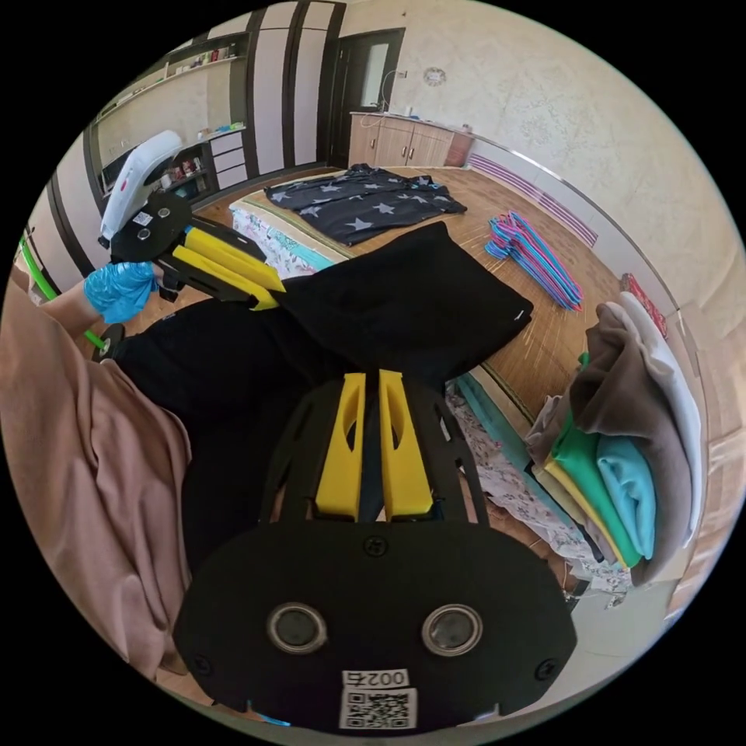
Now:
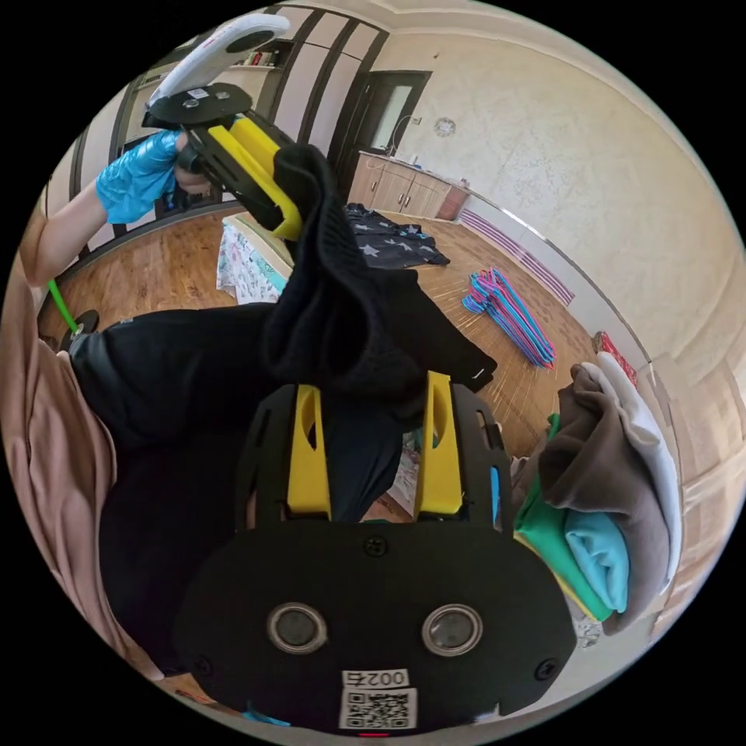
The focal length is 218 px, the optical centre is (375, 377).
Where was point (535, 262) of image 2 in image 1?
[554, 202]
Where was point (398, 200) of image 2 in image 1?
[401, 153]
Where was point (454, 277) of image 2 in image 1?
[474, 224]
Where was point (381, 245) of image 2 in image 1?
[396, 201]
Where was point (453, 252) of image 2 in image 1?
[469, 199]
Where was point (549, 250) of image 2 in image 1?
[566, 190]
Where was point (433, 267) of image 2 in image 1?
[451, 216]
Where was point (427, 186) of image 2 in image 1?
[429, 135]
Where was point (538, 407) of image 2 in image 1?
[569, 348]
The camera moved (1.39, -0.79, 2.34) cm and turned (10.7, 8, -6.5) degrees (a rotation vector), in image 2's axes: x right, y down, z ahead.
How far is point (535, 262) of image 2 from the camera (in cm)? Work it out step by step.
Match in image 1: (554, 202)
Lens distortion: too large to triangulate
Depth ≈ 120.8 cm
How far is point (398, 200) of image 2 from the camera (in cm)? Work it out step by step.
Match in image 1: (401, 153)
Lens distortion: too large to triangulate
Depth ≈ 139.4 cm
